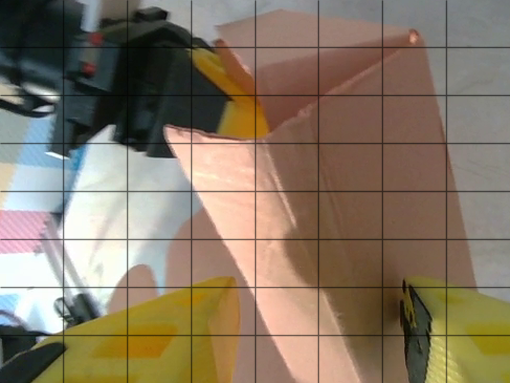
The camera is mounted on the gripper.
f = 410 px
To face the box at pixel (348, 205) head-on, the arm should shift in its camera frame up.
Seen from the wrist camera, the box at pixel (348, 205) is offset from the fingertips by 6 millimeters to the right.
